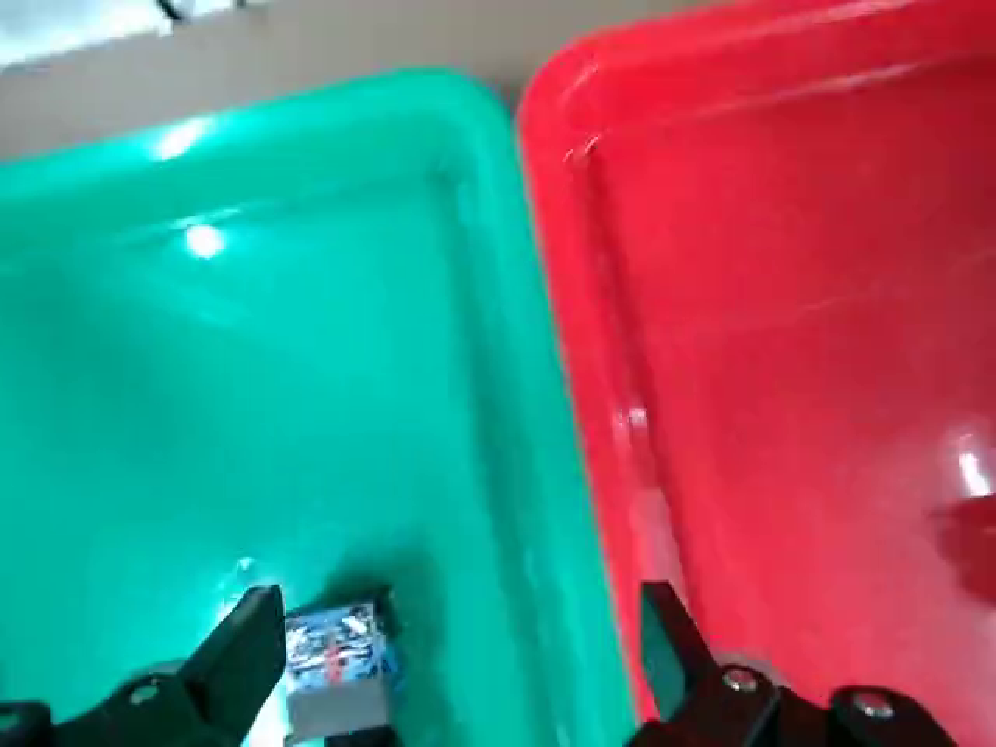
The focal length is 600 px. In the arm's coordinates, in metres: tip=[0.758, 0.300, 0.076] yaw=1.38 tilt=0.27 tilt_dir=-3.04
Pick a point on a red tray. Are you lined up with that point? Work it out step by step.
Red tray: at (763, 178)
Where the gripper would land: (491, 551)
Gap right in the picture: about 0.106 m
Gap up in the picture: about 0.140 m
Picture right, in the arm's axes = (cos(yaw), sin(yaw)) = (cos(1.38), sin(1.38)) = (0.190, 0.982)
Picture up, in the arm's axes = (-sin(yaw), cos(yaw)) = (-0.982, 0.190)
Move = gap right * picture right + gap up * picture up = 0.106 * (0.190, 0.982) + 0.140 * (-0.982, 0.190) = (-0.117, 0.131) m
Goal = tip + move = (0.758, 0.300) + (-0.117, 0.131) = (0.641, 0.431) m
Distance to move = sqrt((-0.117)^2 + 0.131^2) = 0.176 m
Lined up (within 0.02 m)? 0.176 >= 0.02, so no
